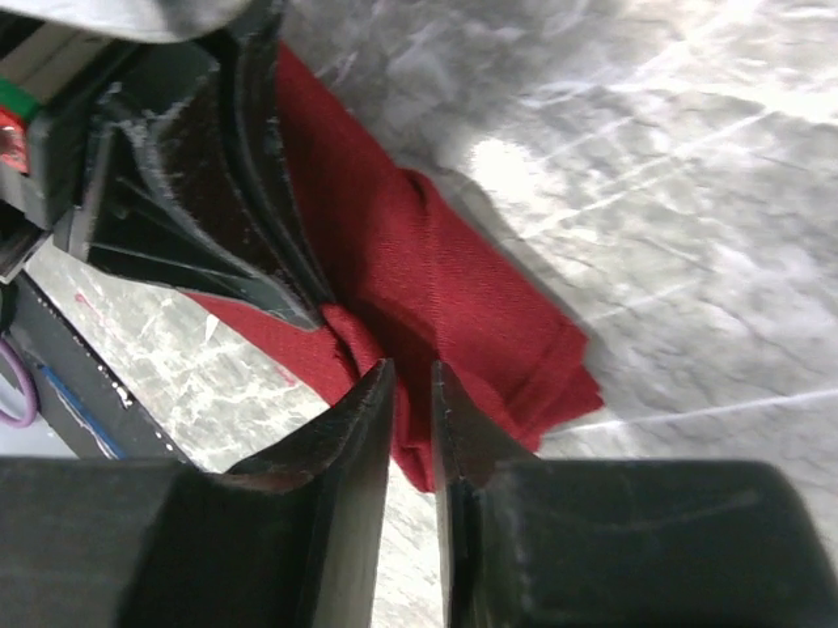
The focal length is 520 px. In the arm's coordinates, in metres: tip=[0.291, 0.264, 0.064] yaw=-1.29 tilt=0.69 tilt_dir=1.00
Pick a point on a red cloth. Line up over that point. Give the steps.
Red cloth: at (426, 293)
Where the gripper would land: (463, 331)
Gap right in the image ≈ -0.015 m
Gap up in the image ≈ 0.012 m
Image right, in the arm's axes = (cos(yaw), sin(yaw)) = (cos(-1.29), sin(-1.29)) = (0.277, -0.961)
Image up, in the arm's axes = (-sin(yaw), cos(yaw)) = (0.961, 0.277)
Move = gap right × image right + gap up × image up = -0.015 × (0.277, -0.961) + 0.012 × (0.961, 0.277) = (0.007, 0.018) m
Target = tip + move = (0.291, 0.264) + (0.007, 0.018) = (0.298, 0.282) m
Length of the move = √(0.007² + 0.018²) = 0.019 m
Already lined up (within 0.02 m)? 0.019 < 0.02, so yes
